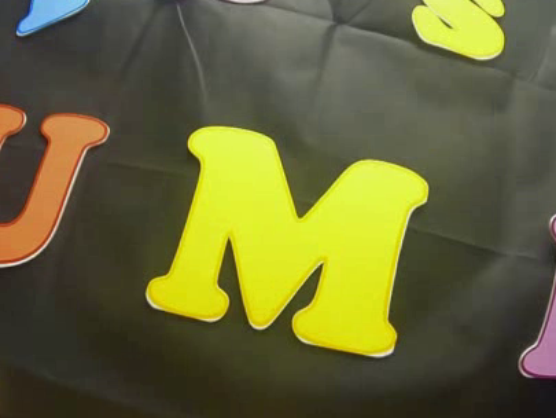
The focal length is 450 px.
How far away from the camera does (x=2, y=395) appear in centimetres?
56.8

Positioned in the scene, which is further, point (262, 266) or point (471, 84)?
point (471, 84)

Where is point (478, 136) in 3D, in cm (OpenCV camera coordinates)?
(35.6, -15.7, 71.8)

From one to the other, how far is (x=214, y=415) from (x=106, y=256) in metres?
0.328

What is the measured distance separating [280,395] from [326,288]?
0.643 feet

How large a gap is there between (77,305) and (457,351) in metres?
0.598

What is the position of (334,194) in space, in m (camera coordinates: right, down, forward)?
(0.087, -0.026, 0.670)

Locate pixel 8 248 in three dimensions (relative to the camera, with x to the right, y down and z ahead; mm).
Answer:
(-456, 60, 636)

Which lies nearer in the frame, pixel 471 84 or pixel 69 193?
pixel 69 193

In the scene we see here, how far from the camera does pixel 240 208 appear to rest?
66.6 centimetres

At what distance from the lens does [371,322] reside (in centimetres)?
61.7

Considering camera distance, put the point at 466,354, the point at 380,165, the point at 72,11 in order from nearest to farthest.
the point at 466,354 < the point at 380,165 < the point at 72,11

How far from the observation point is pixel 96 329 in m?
0.607

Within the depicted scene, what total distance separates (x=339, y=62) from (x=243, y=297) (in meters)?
0.509

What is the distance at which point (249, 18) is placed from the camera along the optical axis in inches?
30.84

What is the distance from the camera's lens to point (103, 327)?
608 mm

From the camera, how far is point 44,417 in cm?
57.6

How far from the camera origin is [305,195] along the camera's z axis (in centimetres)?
67.4

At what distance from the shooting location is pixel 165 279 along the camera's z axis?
634 mm

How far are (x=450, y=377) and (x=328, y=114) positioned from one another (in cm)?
52.2

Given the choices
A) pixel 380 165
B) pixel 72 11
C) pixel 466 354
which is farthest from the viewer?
pixel 72 11

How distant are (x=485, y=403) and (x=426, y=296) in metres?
0.233

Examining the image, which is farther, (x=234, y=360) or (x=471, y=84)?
(x=471, y=84)
